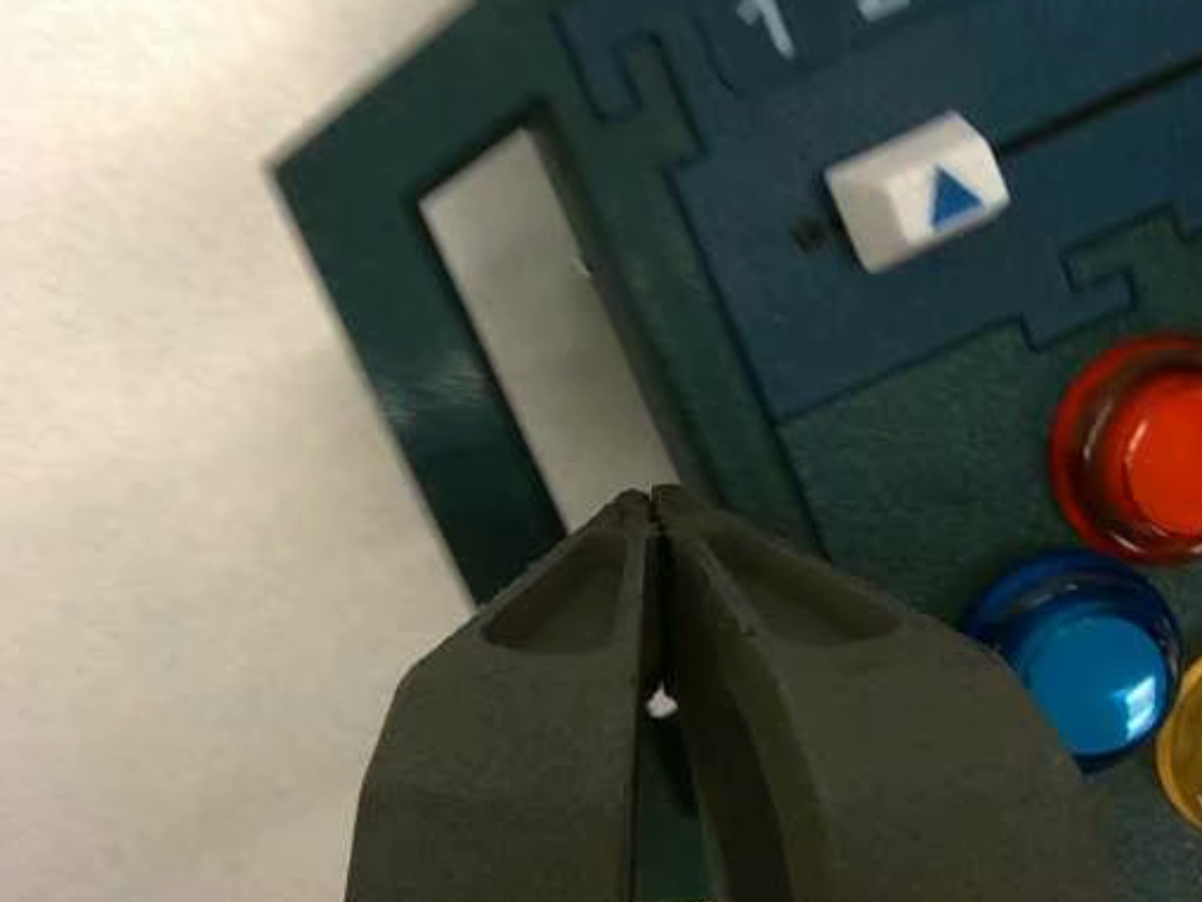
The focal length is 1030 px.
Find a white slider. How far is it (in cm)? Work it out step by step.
Location: (915, 187)
Opposite edges: (844, 225), (994, 156)
Span in the image = sqrt((994 - 844)**2 + (225 - 156)**2) = 165 px
Physical span ~ 2.0 cm
Distance = focal length * physical span / span in the image = 1030 * 2.0 / 165 = 12.5 cm
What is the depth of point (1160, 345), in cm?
14.0
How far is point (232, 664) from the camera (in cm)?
23.2
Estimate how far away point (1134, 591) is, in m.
0.140
